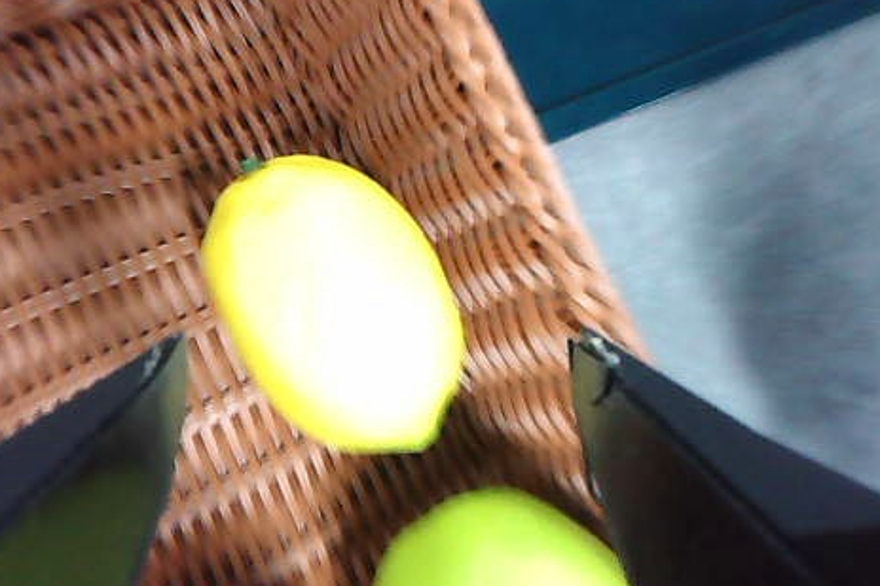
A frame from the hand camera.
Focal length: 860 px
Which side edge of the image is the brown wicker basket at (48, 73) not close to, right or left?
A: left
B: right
B
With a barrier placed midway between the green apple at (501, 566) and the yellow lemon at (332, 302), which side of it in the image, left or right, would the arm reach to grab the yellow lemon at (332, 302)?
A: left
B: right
A
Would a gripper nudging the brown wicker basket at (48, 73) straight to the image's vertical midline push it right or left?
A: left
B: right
B
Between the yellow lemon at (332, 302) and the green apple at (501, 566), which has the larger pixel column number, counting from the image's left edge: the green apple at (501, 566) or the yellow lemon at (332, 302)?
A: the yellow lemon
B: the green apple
B
